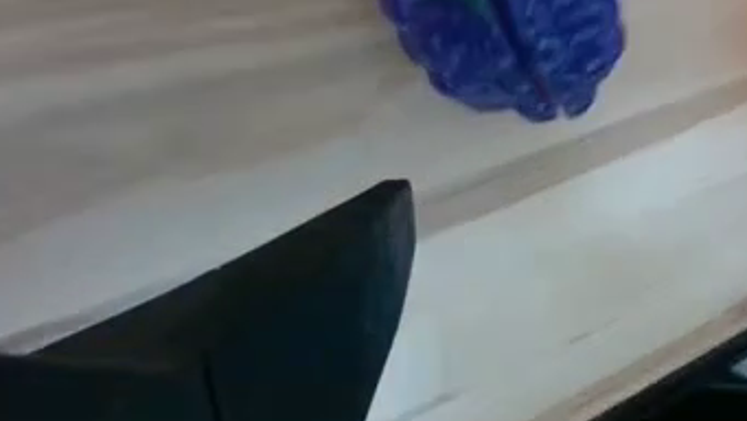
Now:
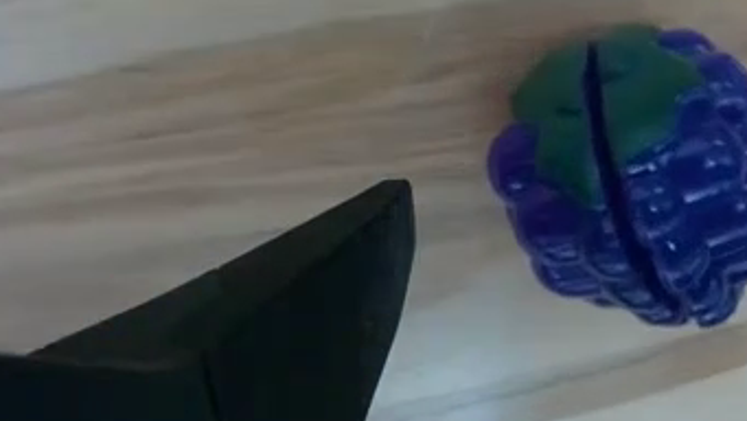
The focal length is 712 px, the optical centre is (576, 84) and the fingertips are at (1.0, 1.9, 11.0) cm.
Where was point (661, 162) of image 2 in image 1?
out of view
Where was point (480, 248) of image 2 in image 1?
[381, 78]
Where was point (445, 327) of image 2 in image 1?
[358, 151]
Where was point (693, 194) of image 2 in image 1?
out of view
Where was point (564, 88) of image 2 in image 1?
out of view
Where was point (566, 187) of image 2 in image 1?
[456, 2]
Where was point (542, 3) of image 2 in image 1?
out of view
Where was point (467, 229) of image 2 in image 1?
[367, 62]
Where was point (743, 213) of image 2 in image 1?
[597, 15]
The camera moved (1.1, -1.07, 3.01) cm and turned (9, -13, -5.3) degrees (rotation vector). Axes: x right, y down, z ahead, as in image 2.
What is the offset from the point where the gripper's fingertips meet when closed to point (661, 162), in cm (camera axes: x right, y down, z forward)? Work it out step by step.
Same point in image 1: out of view, so can't triangulate
Depth ≈ 10.3 cm
Right of the camera = (x − centre x) × depth / focal length = (661 − 576) × 10.3 / 712 = 1.2 cm
Down from the camera = (y − centre y) × depth / focal length = (162 − 84) × 10.3 / 712 = 1.1 cm
Offset = (right, down, depth) − fingertips = (1.2, 1.1, 10.3) − (1.0, 1.9, 11.0) = (0.2, -0.8, -0.7) cm
Between the fingers? yes
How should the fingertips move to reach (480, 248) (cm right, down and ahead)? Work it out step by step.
Same point in image 1: (381, 78)
Lens distortion: small
With the camera's turn undone = (381, 78) rotated by (-9, 13, 5.3) degrees = (542, 179)
Parallax in y = 179 − 248 = -69 px
Pixels from centre = 179 − 84 = 95 px
Depth = (focal length × move down − pixels from centre × move ahead) / parallax = (712 × (-1.07) − 95 × 3.01) / (-69) = (-761.84 − 285.95) / (-69) = -1047.79 / (-69) = 15.2 cm
Right of the camera = (x − centre x) × depth / focal length = (480 − 576) × 15.2 / 712 = -2.0 cm
Down from the camera = (y − centre y) × depth / focal length = (248 − 84) × 15.2 / 712 = 3.5 cm
Offset = (right, down, depth) − fingertips = (-2.0, 3.5, 15.2) − (1.0, 1.9, 11.0) = (-3.0, 1.6, 4.2) cm
Between the fingers? no
